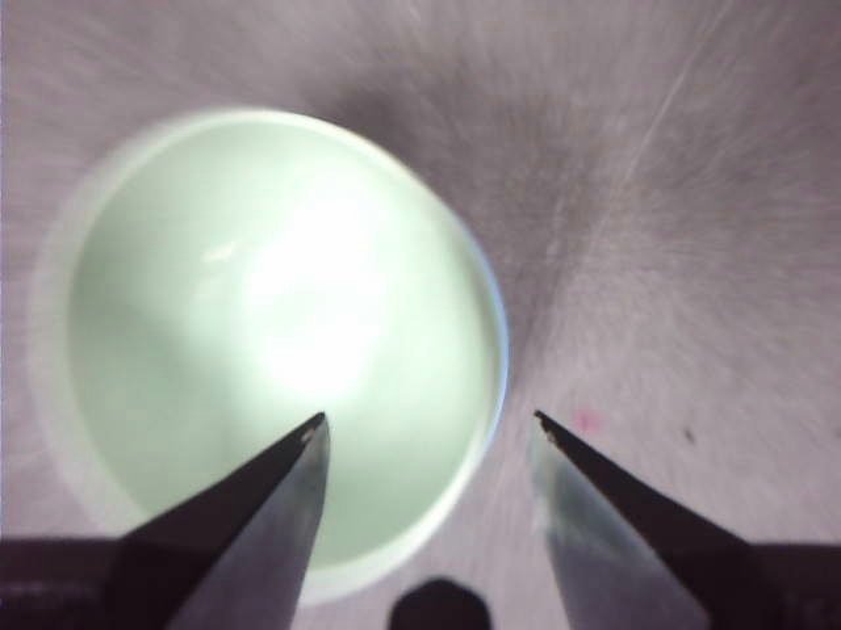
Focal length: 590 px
Input: What's the sideways correction so the jaws line up with the top green bowl near 277,341?
Output: left 6.0 cm
Input: What's the forward offset of the top green bowl near 277,341 from the fingertips along the tool axis?
Output: approximately 9.8 cm
